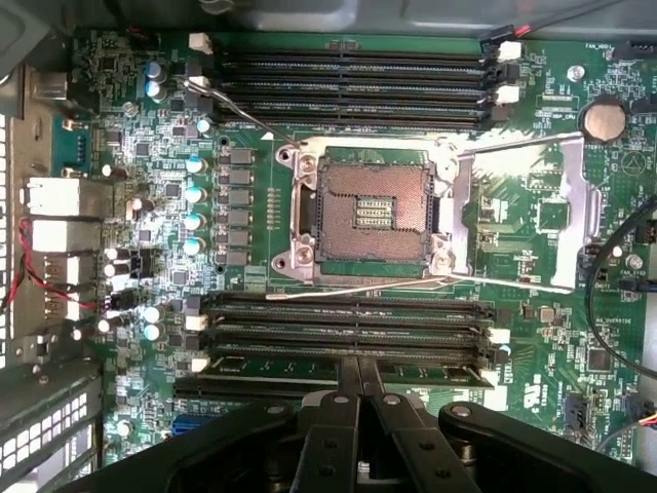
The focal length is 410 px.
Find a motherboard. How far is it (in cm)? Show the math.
Position in the image: (448, 158)
Endpoints: (102, 247), (595, 253)
Size in the image = √((595 − 102)² + (253 − 247)²) = 493 px
Real size ≈ 25.1 cm
Depth = focal length × real size ÷ size in the image = 410 × 25.1 ÷ 493 = 20.9 cm
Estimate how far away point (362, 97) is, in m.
0.204
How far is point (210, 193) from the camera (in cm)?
21.1
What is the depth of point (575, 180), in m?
0.150
